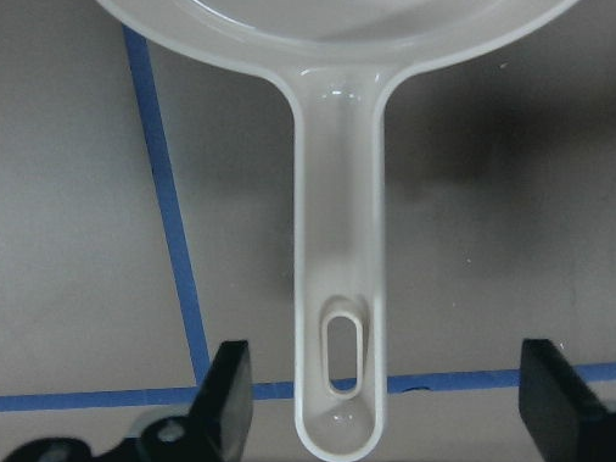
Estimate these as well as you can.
farther-by the point at (566, 170) vs the point at (371, 270) (millimetres) ... 60
the point at (567, 194) to the point at (566, 170) dist (millimetres) ... 11
camera depth of the point at (480, 194) (millimetres) ... 256
nearer item, the point at (448, 417) vs the point at (567, 194) ... point at (567, 194)
the point at (292, 252) camera depth (millimetres) ... 277
lens-to-point at (20, 363) distance (millimetres) ... 316
